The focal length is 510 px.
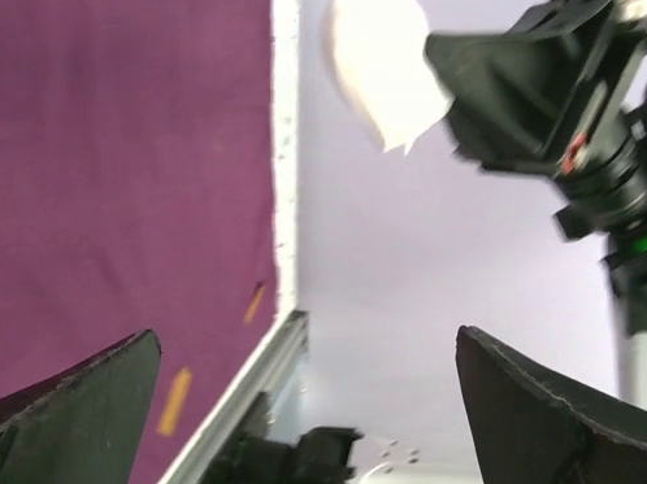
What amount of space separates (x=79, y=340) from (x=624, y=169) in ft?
1.122

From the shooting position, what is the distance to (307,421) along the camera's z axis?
35.41 inches

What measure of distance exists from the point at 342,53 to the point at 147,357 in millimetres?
133

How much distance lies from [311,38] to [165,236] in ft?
1.346

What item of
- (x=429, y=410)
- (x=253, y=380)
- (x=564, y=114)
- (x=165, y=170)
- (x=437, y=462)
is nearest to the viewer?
(x=564, y=114)

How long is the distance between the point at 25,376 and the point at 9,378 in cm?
1.1

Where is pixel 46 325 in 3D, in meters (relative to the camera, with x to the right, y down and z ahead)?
(-0.157, 0.047, 0.288)

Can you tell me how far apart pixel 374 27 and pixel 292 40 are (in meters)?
0.488

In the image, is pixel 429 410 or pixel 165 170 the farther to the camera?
pixel 429 410

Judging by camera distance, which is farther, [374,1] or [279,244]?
[279,244]

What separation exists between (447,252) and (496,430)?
0.642 m

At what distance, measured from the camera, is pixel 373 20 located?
199 millimetres

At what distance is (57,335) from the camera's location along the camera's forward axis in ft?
0.972

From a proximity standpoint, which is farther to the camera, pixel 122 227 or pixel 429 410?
pixel 429 410

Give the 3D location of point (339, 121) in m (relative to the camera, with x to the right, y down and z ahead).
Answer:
(0.023, -0.169, 0.715)

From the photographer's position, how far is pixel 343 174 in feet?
2.422

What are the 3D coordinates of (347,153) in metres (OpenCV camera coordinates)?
(0.035, -0.126, 0.727)

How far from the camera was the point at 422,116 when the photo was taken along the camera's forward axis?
0.728 ft

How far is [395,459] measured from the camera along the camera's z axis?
0.520 metres

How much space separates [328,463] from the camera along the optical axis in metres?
0.536

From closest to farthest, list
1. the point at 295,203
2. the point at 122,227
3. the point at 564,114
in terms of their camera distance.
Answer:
the point at 564,114
the point at 122,227
the point at 295,203

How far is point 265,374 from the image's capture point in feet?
2.233

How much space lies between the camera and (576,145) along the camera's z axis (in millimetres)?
243
